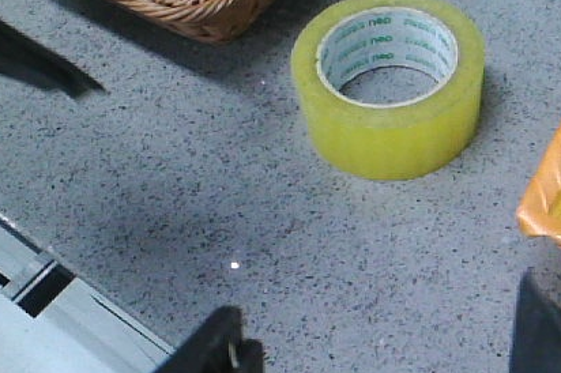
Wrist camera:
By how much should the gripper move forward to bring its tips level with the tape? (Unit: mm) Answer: ~244 mm.
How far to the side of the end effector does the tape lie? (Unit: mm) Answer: Right 7 mm.
